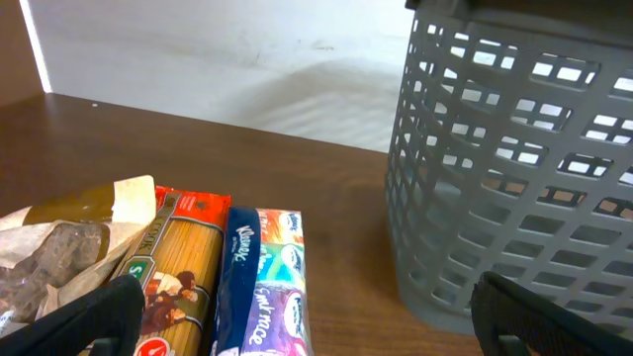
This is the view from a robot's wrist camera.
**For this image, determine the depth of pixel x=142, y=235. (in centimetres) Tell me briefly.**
Depth: 29 cm.

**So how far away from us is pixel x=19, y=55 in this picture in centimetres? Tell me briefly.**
Somewhere near 56 cm.

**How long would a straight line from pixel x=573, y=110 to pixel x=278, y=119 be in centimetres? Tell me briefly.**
Best guess: 51 cm.

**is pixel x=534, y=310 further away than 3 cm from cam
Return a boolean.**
True

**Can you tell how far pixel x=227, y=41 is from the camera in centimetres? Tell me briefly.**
Looks like 56 cm.

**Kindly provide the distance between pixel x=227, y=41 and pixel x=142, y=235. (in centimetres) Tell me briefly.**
About 40 cm apart.

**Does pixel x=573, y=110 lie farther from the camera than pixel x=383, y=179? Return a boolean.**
False

